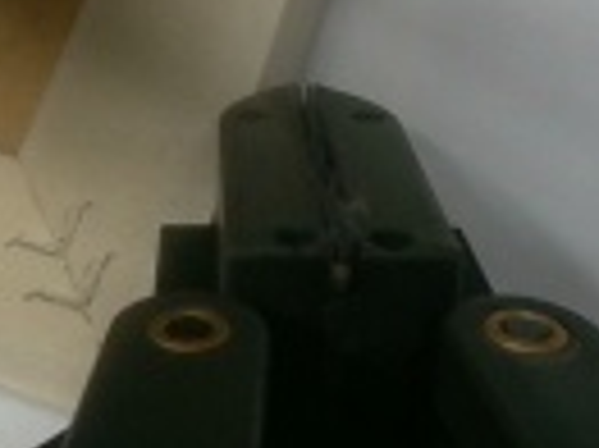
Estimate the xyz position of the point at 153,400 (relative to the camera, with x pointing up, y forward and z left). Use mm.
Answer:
(-11, 66, 10)

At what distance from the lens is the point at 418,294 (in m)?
0.079

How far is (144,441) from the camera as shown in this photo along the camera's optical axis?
2.45 inches

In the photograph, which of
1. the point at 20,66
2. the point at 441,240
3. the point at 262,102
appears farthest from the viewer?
the point at 20,66

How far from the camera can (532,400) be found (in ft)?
0.223

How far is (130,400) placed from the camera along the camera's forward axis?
6.6 centimetres

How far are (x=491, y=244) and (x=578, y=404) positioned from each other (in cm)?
5.5

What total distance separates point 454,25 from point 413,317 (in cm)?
6.3

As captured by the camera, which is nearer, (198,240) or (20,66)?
(198,240)

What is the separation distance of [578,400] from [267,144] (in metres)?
0.038

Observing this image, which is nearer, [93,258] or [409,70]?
[93,258]

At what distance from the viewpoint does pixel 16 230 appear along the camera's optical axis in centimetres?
11.4

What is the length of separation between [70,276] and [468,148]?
0.168 ft

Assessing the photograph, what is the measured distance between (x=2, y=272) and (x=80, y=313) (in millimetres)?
12

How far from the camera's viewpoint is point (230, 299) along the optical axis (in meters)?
0.076

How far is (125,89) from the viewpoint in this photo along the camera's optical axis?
4.77 inches

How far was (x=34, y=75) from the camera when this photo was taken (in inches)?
4.96

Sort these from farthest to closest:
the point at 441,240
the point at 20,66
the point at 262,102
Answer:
1. the point at 20,66
2. the point at 262,102
3. the point at 441,240

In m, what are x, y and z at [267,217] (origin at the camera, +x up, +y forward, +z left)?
(0.001, 0.082, 0.003)

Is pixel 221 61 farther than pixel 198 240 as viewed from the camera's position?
Yes

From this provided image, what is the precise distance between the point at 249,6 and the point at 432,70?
0.084 ft

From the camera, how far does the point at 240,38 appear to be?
0.120 m

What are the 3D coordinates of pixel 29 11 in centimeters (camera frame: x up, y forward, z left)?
(2.9, 13.2, 3.7)
